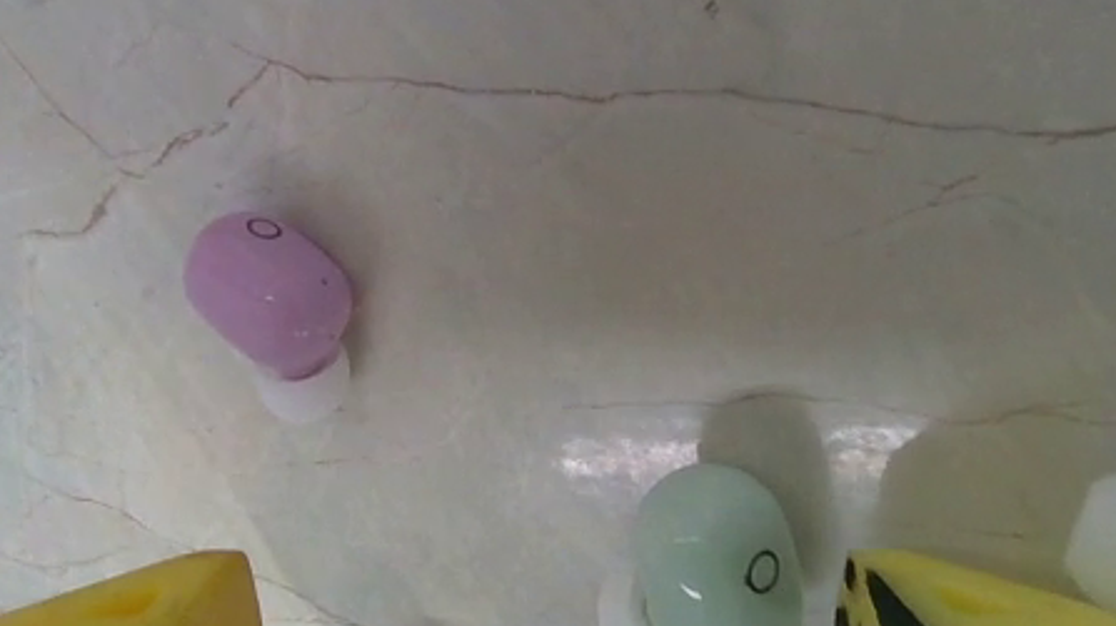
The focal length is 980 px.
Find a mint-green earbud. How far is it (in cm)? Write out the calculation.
Pixel: (717, 584)
Edges: (636, 550), (800, 603)
Span in pixels = √((800 - 636)² + (603 - 550)²) = 172 px
Real span ≈ 1.7 cm
Distance = focal length × real span / span in pixels = 980 × 1.7 / 172 = 9.7 cm
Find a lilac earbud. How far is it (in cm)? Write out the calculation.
Pixel: (273, 293)
Edges: (218, 220), (345, 393)
Span in pixels = √((345 - 218)² + (393 - 220)²) = 215 px
Real span ≈ 2.7 cm
Distance = focal length × real span / span in pixels = 980 × 2.7 / 215 = 12.3 cm
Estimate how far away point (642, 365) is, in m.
0.10
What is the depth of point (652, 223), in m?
0.10
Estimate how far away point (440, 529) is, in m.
0.13
